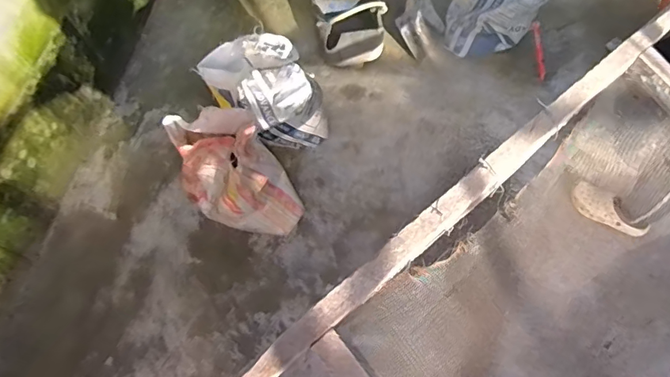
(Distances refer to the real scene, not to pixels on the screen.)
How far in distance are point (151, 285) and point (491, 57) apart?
159.4cm

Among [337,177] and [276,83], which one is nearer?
[276,83]

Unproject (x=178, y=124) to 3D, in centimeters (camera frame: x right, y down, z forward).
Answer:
(-42.1, -18.2, 133.3)

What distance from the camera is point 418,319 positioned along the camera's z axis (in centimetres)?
75.6

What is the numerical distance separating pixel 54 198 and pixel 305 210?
2.764ft

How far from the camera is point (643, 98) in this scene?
0.862 m

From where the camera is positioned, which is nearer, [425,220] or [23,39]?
[425,220]

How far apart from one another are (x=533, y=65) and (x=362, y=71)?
761mm

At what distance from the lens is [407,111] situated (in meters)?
1.802

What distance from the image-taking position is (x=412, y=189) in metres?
1.568

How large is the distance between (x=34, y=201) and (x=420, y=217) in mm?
1389

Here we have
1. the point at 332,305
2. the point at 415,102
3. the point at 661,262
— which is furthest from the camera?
the point at 415,102

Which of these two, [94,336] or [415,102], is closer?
[94,336]

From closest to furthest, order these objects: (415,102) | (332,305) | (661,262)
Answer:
(332,305) < (661,262) < (415,102)

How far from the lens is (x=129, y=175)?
1769 mm

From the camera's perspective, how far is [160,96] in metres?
1.930

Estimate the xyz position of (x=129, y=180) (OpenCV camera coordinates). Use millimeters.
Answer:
(-716, -37, 1763)

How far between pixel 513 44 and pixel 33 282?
192.7 cm

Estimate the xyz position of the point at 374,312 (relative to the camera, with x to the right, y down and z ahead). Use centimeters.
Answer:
(7.1, 20.3, 76.2)

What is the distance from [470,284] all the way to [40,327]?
138.6 cm

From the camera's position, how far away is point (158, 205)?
1.696 m

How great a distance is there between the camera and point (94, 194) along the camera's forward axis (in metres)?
1.771

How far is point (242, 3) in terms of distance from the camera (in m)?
2.091
